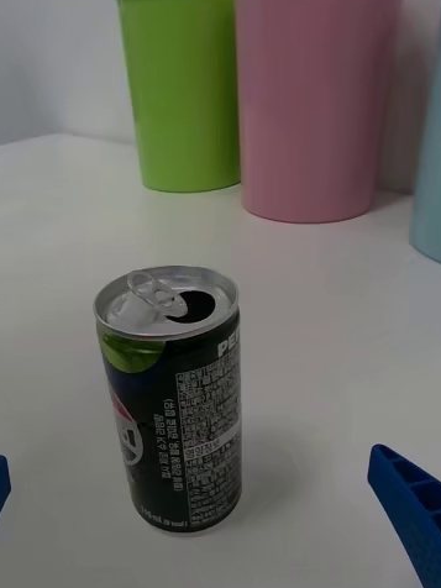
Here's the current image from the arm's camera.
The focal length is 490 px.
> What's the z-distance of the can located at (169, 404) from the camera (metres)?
That's 0.165 metres.
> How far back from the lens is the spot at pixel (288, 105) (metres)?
About 0.478 metres.
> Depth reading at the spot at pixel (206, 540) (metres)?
Close to 0.198 metres.
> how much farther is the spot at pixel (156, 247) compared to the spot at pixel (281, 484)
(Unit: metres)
Close to 0.262 metres.
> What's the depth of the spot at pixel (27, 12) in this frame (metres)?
Roughly 0.959 metres.
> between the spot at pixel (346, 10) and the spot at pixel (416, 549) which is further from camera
The spot at pixel (346, 10) is further.
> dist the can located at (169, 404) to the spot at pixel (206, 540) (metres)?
It comes to 0.074 metres.
